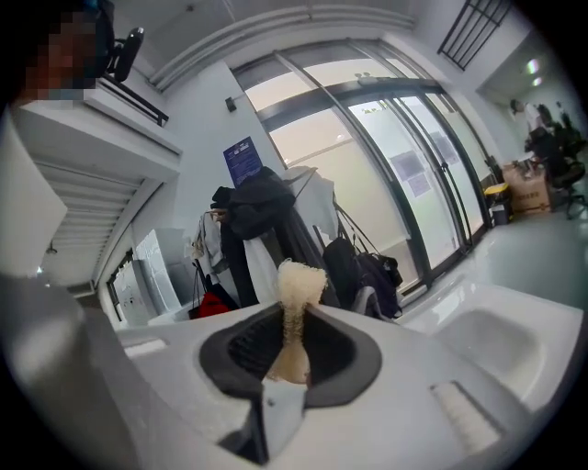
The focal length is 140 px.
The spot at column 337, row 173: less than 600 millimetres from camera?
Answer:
no
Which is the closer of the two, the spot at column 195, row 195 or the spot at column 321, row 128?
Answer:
the spot at column 195, row 195
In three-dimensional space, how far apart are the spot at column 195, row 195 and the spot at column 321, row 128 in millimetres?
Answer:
about 1580 millimetres
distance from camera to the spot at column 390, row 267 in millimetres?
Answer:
about 675 millimetres
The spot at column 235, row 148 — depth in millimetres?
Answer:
about 1099 millimetres
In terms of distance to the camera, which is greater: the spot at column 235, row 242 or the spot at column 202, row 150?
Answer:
the spot at column 202, row 150
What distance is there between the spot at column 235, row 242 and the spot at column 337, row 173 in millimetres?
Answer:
about 1231 millimetres
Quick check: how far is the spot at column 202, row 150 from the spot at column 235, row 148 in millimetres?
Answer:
about 435 millimetres
